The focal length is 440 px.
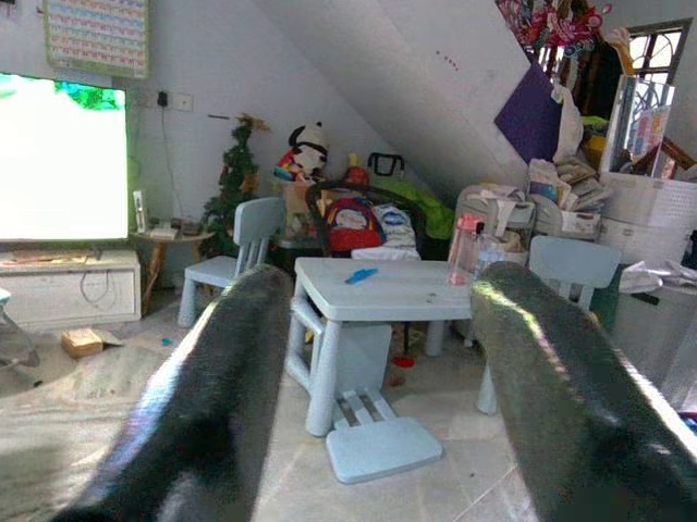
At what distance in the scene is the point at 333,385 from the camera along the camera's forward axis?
4.458ft

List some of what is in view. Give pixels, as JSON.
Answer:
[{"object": "tilted pale blue step stool", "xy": [376, 447]}]

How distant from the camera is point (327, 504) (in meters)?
1.142

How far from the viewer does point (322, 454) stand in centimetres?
131.2

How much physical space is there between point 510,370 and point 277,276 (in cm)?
5.0

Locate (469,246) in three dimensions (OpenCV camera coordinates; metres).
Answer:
(0.449, -0.039, 1.602)

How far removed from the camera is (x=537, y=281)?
0.088 metres

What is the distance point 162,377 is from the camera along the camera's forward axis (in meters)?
0.063

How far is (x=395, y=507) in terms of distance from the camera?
1161 millimetres

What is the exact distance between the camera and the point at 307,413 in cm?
139.2

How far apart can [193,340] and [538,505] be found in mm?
62

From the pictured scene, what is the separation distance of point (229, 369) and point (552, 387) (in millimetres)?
48

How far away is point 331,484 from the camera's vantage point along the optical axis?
1205 millimetres

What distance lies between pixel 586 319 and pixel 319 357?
55.75 inches

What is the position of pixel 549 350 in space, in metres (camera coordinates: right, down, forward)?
(0.031, 0.015, 0.068)
